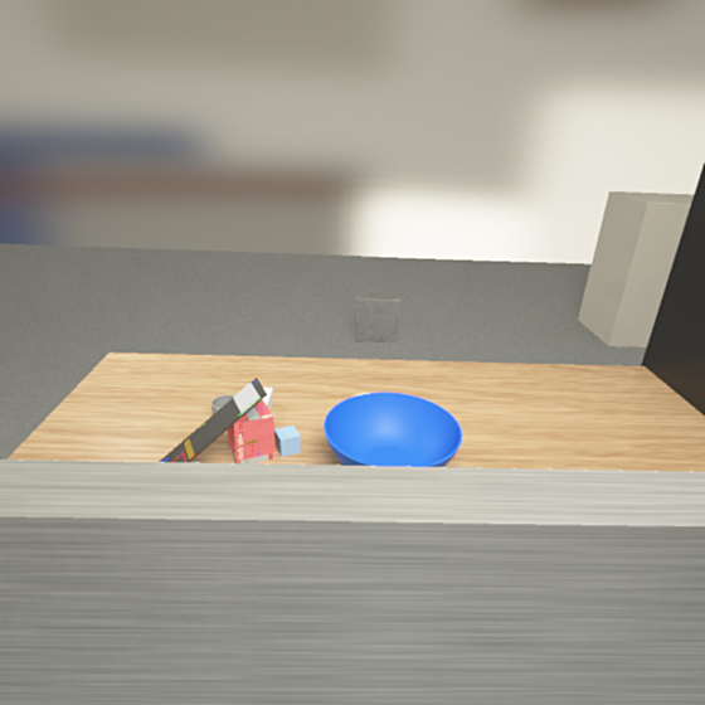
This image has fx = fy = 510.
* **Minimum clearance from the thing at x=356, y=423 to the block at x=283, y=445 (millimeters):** 46 millimeters
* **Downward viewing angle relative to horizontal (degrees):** 25 degrees
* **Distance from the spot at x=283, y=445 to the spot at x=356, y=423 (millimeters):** 113 millimeters
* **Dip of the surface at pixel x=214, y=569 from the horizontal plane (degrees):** 90 degrees
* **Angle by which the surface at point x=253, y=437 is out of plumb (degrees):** 0 degrees
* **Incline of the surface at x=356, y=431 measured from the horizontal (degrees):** 47 degrees
